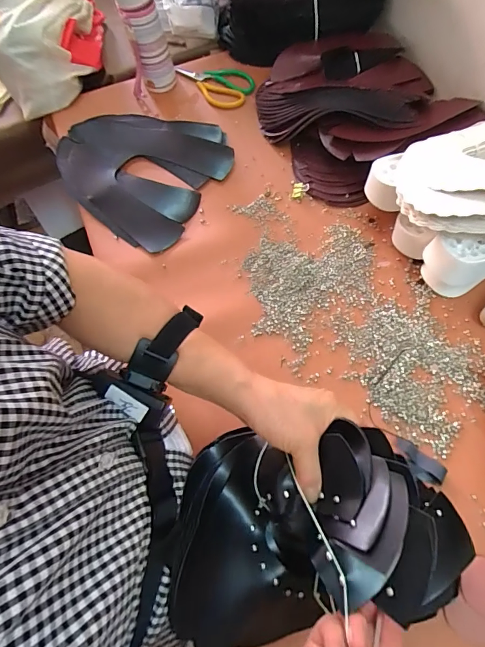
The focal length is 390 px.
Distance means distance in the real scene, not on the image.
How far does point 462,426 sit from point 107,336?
1.422 ft

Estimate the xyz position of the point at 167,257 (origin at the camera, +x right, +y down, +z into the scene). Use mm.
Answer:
(-114, -106, 617)

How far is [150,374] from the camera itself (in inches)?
14.10

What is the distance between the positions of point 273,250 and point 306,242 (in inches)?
2.13

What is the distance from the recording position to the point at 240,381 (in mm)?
345

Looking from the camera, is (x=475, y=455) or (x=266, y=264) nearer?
(x=475, y=455)

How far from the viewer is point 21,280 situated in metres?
0.30

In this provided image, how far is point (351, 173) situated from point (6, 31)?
647mm

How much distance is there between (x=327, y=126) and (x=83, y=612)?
634mm

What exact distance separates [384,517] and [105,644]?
0.20 metres

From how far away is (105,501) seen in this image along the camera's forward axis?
0.29m

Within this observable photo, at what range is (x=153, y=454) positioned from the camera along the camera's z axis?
37.3cm

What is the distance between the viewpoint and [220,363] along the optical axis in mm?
352

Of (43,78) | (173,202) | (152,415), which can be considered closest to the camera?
(152,415)

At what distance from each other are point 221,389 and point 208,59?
2.386 feet

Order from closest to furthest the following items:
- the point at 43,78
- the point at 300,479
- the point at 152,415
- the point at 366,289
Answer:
1. the point at 300,479
2. the point at 152,415
3. the point at 366,289
4. the point at 43,78

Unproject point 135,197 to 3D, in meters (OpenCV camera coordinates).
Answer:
(-0.173, -0.211, 0.643)

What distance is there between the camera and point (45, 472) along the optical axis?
27.7 centimetres

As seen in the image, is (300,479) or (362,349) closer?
(300,479)

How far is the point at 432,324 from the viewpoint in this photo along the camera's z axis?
1.750ft

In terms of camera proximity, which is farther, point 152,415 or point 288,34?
point 288,34

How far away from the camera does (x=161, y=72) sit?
710 mm

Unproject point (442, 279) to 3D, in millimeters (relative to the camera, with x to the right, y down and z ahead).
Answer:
(278, -62, 514)
